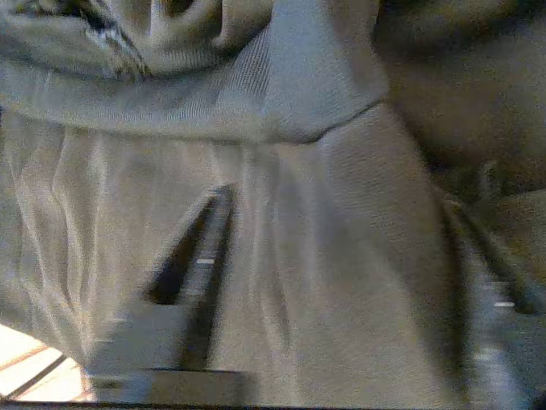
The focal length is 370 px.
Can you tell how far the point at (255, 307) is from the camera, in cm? 16.4 centimeters.
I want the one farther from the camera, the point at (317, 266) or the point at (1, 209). The point at (1, 209).
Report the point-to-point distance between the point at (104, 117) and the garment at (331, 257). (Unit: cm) 15.1 centimeters.
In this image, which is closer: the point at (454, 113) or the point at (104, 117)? The point at (454, 113).
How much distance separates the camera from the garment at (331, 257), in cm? 13.6 centimeters.
